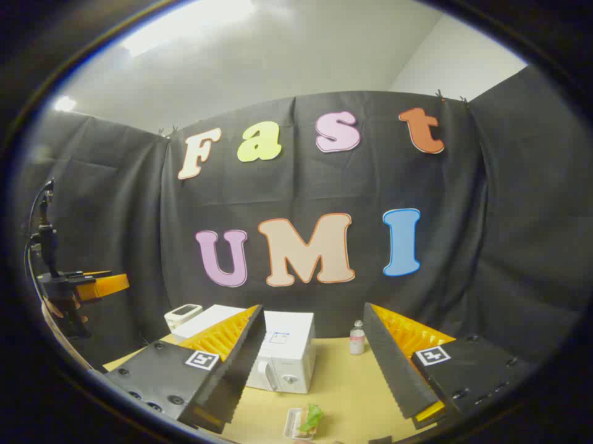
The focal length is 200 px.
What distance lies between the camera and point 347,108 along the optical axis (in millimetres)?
750

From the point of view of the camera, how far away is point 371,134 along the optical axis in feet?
2.352

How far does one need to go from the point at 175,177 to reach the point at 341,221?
916 mm

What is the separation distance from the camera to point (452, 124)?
592mm

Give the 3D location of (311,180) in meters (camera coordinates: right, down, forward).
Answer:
(0.058, -0.188, 0.769)

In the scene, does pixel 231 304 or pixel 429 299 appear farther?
pixel 231 304

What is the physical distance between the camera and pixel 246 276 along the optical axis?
818 mm

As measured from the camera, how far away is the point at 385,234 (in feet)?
2.290

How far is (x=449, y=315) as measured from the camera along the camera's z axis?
2.096 ft

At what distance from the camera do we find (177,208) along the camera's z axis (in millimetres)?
921

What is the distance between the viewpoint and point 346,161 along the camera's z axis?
2.428 ft

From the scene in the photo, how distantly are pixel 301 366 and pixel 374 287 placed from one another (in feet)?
1.539

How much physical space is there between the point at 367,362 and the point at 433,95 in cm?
149.1

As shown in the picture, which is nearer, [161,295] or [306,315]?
[306,315]

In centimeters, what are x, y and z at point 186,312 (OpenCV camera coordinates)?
(-52.7, 47.1, 73.4)

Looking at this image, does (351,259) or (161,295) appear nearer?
(351,259)

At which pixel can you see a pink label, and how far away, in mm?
(356, 338), 593 mm

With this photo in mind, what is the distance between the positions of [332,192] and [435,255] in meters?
0.514
